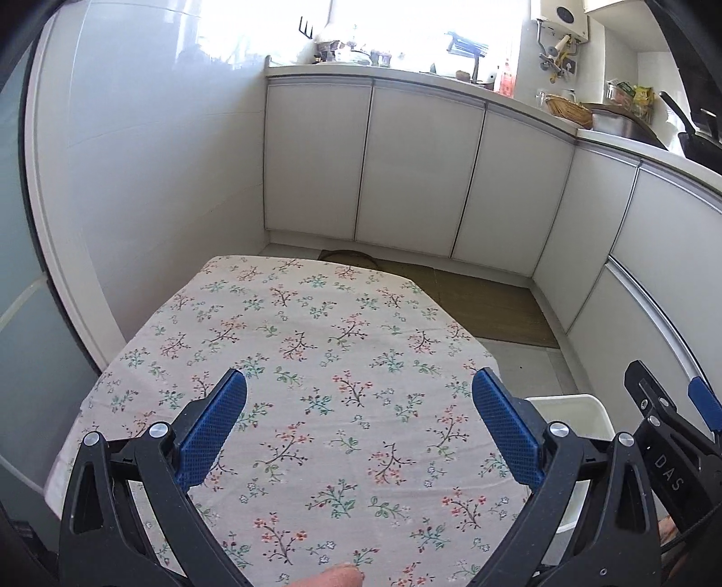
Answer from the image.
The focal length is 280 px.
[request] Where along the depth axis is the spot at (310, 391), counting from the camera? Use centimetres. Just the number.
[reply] 34.7
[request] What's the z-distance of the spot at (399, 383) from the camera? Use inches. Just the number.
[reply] 14.7
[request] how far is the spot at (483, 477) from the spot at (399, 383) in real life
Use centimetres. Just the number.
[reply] 17.7
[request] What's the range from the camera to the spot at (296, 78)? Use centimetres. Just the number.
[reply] 76.6
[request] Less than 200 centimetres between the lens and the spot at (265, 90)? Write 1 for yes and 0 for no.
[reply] 1
